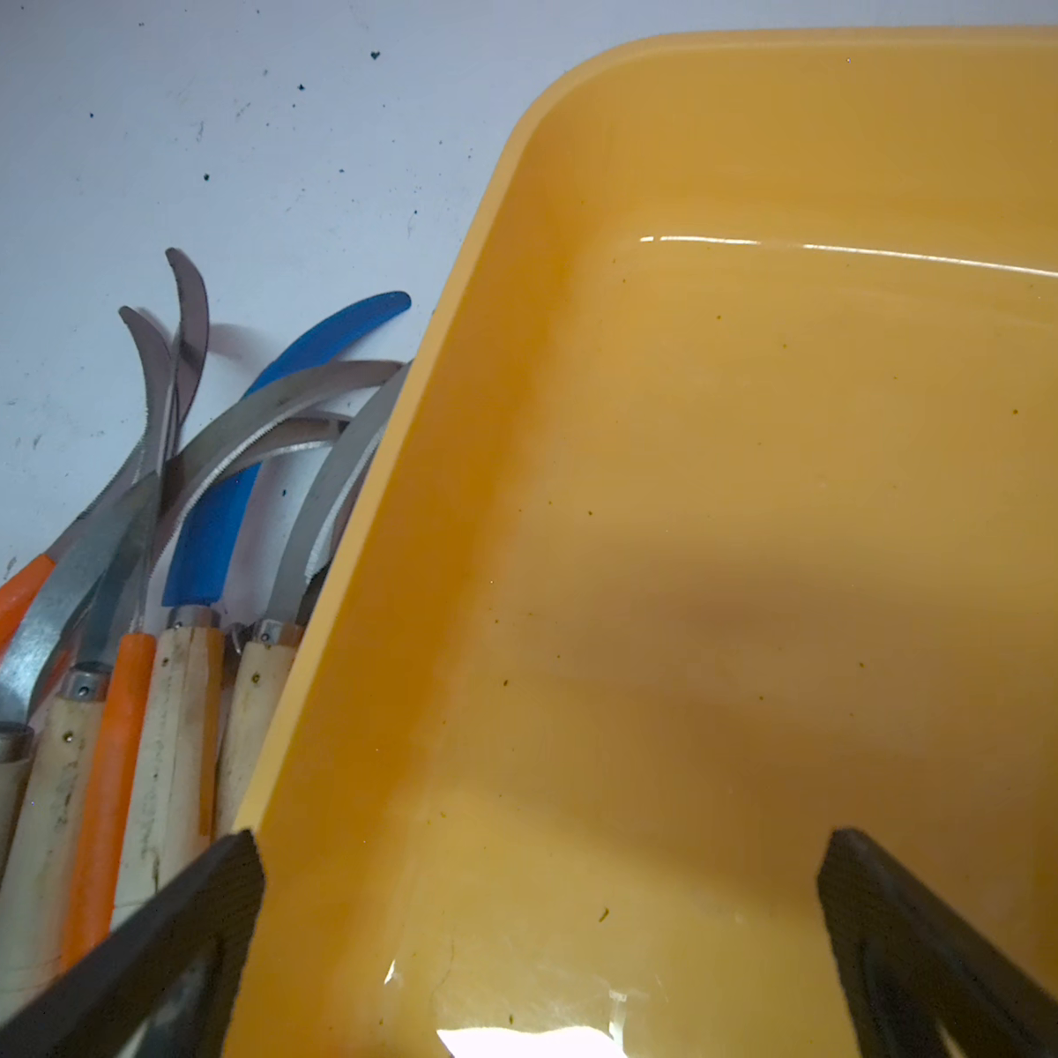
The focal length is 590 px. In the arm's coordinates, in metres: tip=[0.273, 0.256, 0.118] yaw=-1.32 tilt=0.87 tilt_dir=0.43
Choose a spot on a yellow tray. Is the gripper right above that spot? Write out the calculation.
Yellow tray: at (888, 504)
Spot straight below the gripper: (615, 828)
Error right in the image ≈ 0.097 m
Error up in the image ≈ 0.095 m
Image right, in the arm's axes = (cos(yaw), sin(yaw)) = (cos(-1.32), sin(-1.32)) = (0.248, -0.969)
Image up, in the arm's axes = (-sin(yaw), cos(yaw)) = (0.969, 0.248)
Move = error right · image right + error up · image up = 0.097 · (0.248, -0.969) + 0.095 · (0.969, 0.248) = (0.116, -0.070) m
New position = tip + move = (0.273, 0.256) + (0.116, -0.070) = (0.389, 0.186) m
Length of the move = √(0.116² + (-0.070)²) = 0.135 m
Lined up (within 0.02 m)? 0.135 ≥ 0.02, so no
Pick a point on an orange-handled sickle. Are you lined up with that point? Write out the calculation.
Orange-handled sickle: at (130, 685)
Spot straight below the gripper: (615, 828)
Error right in the image ≈ -0.159 m
Error up in the image ≈ 0.039 m
Image right, in the arm's axes = (cos(yaw), sin(yaw)) = (cos(-1.32), sin(-1.32)) = (0.248, -0.969)
Image up, in the arm's axes = (-sin(yaw), cos(yaw)) = (0.969, 0.248)
Move = error right · image right + error up · image up = -0.159 · (0.248, -0.969) + 0.039 · (0.969, 0.248) = (-0.002, 0.164) m
New position = tip + move = (0.273, 0.256) + (-0.002, 0.164) = (0.271, 0.420) m
Length of the move = √((-0.002)² + 0.164²) = 0.164 m
Lined up (within 0.02 m)? 0.164 ≥ 0.02, so no
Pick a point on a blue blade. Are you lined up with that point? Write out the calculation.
Blue blade: at (206, 541)
Spot straight below the gripper: (615, 828)
Error right in the image ≈ -0.154 m
Error up in the image ≈ 0.092 m
Image right, in the arm's axes = (cos(yaw), sin(yaw)) = (cos(-1.32), sin(-1.32)) = (0.248, -0.969)
Image up, in the arm's axes = (-sin(yaw), cos(yaw)) = (0.969, 0.248)
Move = error right · image right + error up · image up = -0.154 · (0.248, -0.969) + 0.092 · (0.969, 0.248) = (0.051, 0.172) m
New position = tip + move = (0.273, 0.256) + (0.051, 0.172) = (0.324, 0.428) m
Length of the move = √(0.051² + 0.172²) = 0.179 m
Lined up (within 0.02 m)? 0.179 ≥ 0.02, so no
